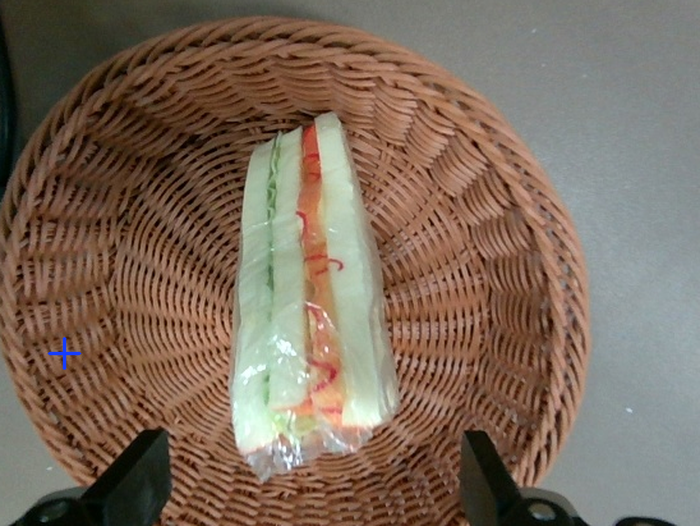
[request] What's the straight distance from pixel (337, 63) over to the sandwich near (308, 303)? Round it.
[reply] 0.10 m.
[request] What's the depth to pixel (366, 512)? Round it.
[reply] 0.28 m.
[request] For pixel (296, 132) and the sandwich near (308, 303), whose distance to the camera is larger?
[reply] Pixel (296, 132).
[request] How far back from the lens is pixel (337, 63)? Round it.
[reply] 0.20 m.
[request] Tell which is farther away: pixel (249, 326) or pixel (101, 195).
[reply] Pixel (101, 195).
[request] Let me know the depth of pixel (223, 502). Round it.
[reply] 0.29 m.
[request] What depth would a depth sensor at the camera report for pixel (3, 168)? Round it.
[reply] 0.28 m.
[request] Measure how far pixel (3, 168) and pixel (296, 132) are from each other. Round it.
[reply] 0.18 m.
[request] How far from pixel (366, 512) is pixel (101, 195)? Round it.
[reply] 0.23 m.
